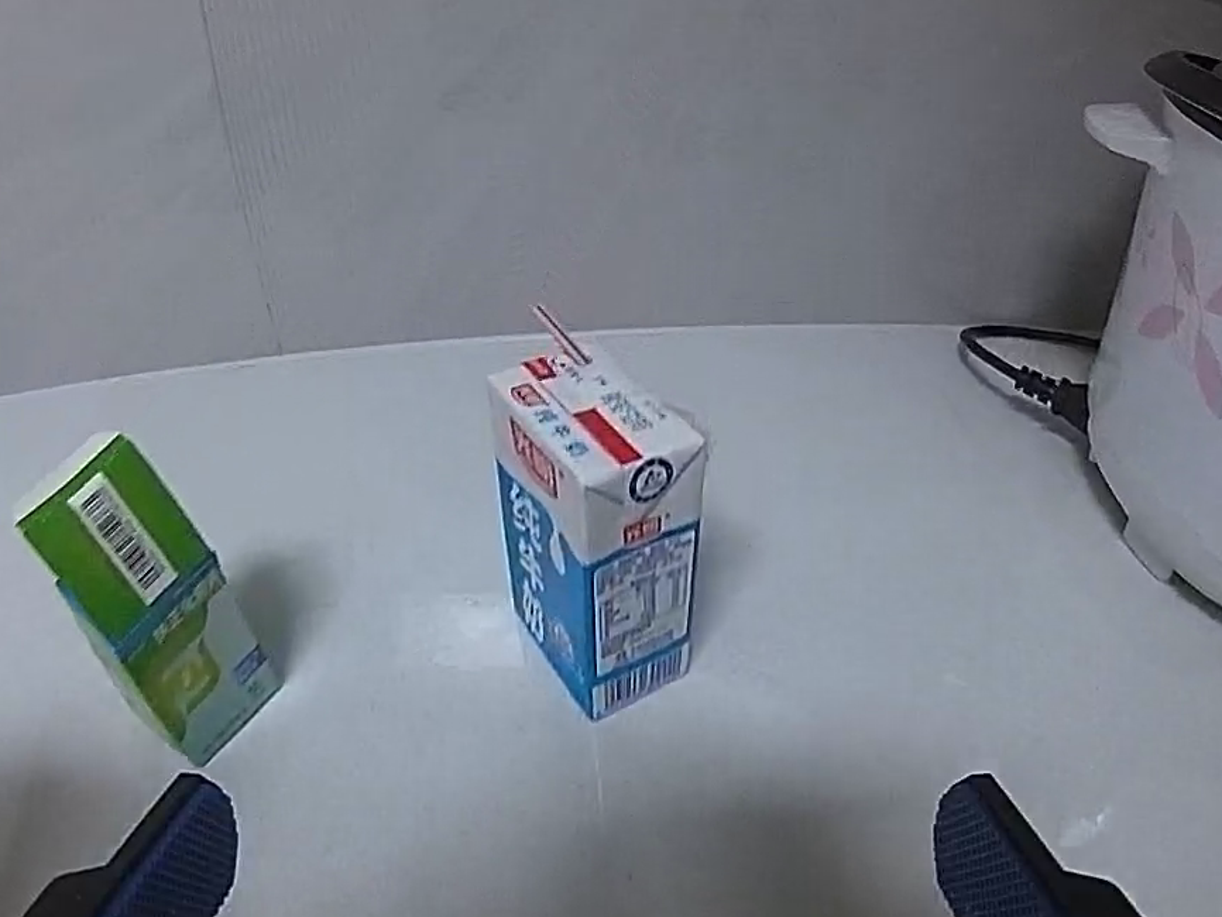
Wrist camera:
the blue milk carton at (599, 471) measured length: 12.0 cm
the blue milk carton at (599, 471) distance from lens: 23.2 cm
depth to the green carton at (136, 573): 24.2 cm
